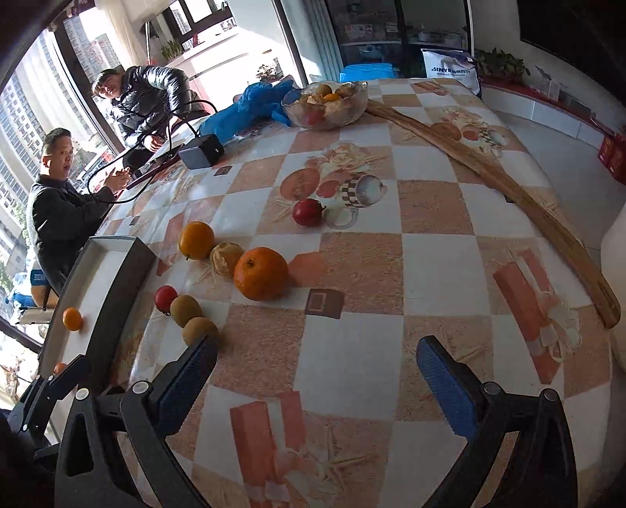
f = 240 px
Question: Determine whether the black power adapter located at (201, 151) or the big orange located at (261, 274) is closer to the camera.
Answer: the big orange

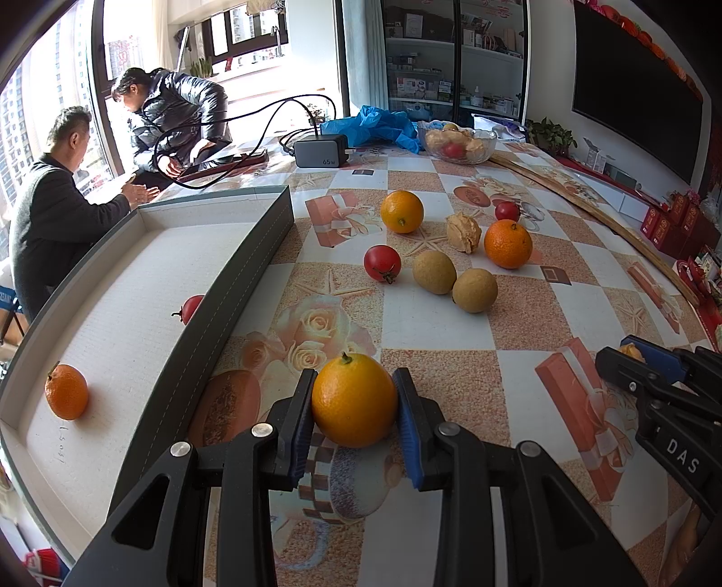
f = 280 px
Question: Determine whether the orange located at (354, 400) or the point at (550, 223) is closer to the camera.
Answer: the orange located at (354, 400)

